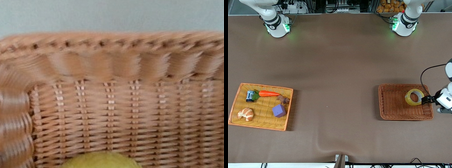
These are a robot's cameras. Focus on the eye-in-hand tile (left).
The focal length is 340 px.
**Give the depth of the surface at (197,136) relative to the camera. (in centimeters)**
~30.2 cm

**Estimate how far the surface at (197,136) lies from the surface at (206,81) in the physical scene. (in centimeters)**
~5.0 cm

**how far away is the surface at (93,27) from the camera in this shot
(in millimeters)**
~293 mm

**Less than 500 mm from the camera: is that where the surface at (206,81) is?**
yes

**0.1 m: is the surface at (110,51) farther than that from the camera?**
yes

